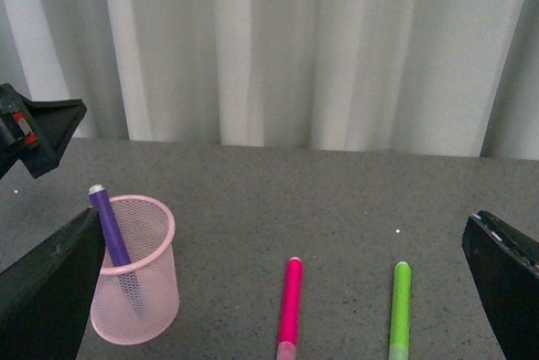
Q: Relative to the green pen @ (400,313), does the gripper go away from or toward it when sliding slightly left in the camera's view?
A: away from
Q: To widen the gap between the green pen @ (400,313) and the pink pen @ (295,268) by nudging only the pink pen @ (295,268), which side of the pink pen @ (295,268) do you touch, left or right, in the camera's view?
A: right
